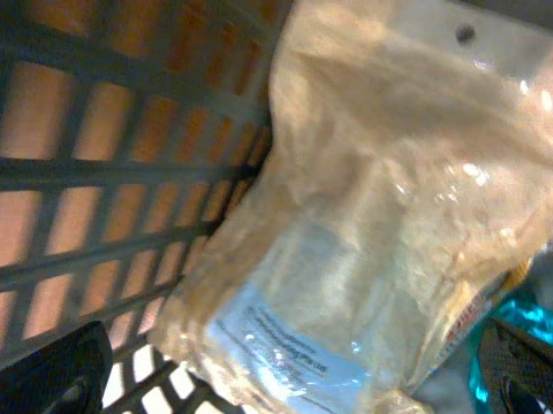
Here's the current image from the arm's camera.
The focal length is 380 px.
Pixel [498, 378] sits 8.2 cm from the camera.
The estimated depth of pixel [159, 231] from the camera is 17.9 cm.
Comparing how far pixel [143, 398] and pixel [12, 155] are from the camera, the nearer is pixel [12, 155].
